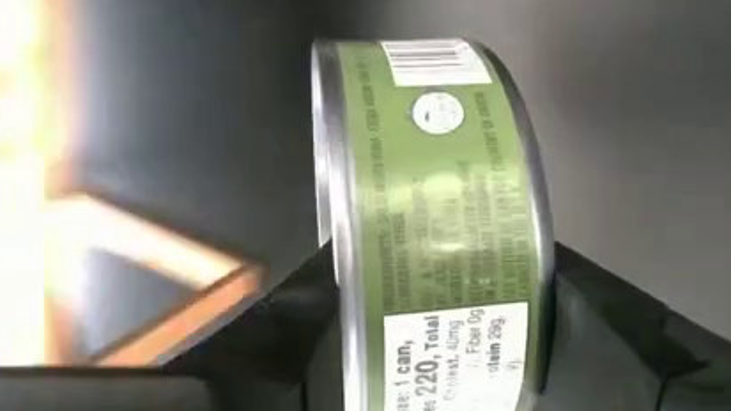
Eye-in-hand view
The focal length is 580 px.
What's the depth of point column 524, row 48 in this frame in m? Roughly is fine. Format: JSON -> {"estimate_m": 0.28}
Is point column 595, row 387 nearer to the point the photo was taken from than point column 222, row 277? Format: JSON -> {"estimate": true}
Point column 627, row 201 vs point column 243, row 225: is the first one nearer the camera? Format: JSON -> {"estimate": true}
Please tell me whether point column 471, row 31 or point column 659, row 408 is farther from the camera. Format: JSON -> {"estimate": "point column 471, row 31"}
